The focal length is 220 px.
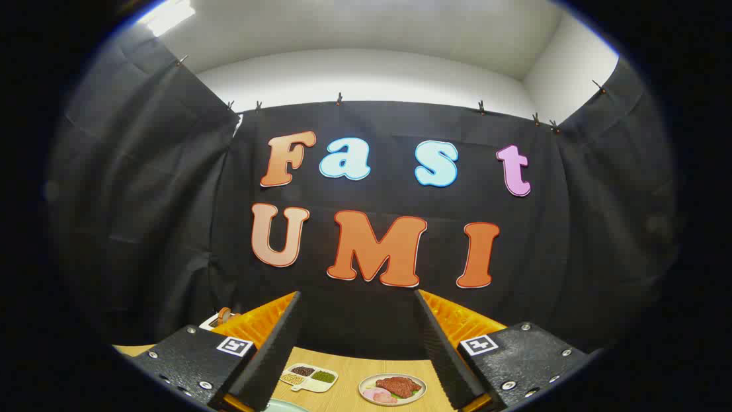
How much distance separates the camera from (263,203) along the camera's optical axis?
94.8 centimetres

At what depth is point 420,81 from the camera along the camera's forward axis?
5.221 feet

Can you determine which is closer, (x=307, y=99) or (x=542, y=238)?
(x=542, y=238)

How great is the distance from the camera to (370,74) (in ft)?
5.317

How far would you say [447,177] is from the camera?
0.851 m

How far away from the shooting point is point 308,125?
1018mm

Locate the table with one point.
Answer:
(345,381)

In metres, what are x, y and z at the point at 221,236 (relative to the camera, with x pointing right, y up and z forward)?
(-0.752, -0.184, 0.938)

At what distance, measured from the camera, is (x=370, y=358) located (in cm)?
71.4

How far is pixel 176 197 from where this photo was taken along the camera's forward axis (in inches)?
28.51

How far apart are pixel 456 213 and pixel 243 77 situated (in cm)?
260.5

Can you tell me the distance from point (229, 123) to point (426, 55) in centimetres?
203.3

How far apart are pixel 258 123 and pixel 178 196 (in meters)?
0.665

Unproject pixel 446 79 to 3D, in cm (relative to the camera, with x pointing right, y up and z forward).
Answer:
(76.0, 136.1, 159.7)

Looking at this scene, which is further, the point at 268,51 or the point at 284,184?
the point at 268,51

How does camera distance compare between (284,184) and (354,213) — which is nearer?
(354,213)

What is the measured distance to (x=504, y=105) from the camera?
1.530 metres

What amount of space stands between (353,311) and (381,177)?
64.6cm
